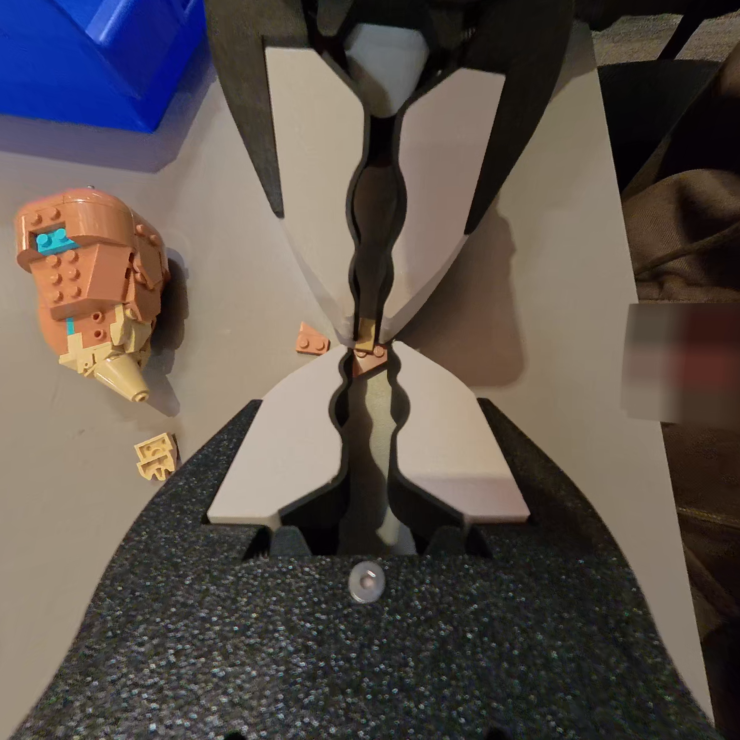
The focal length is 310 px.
Guess how far pixel (393,67) is from the lens. Answer in metres. Round it. Number only.
0.10
Can you measure pixel (132,574) to pixel (393,67), in metres? Round it. Number only.
0.14
Distance from camera: which is greater, pixel (515,182) or pixel (132,574)?
pixel (515,182)
Need the closer of pixel (266,422) and pixel (678,76) to the camera.
pixel (266,422)
Quick one: depth of pixel (382,148), in metres? Round it. Number only.
0.15
If I'm looking through this camera, how far away is pixel (79,17), in metres? Round it. Number only.
0.24
